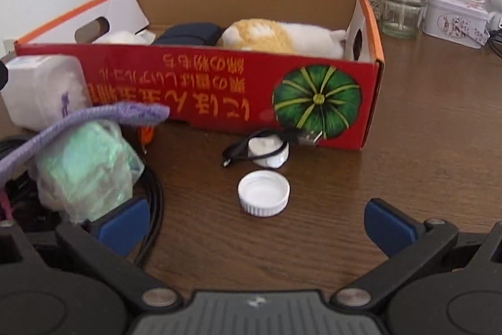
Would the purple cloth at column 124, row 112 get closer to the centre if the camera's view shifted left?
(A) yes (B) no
A
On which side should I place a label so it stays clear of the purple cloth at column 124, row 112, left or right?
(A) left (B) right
B
